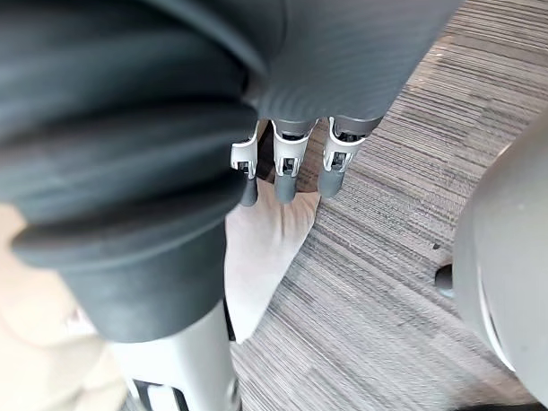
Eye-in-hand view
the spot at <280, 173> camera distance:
17.3 cm
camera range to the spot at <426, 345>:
51.9 cm
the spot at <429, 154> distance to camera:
54.9 cm
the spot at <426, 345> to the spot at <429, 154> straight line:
36.8 cm
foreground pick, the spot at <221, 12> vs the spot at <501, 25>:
The spot at <221, 12>
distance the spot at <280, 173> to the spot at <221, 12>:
12.7 cm
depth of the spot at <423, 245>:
53.8 cm
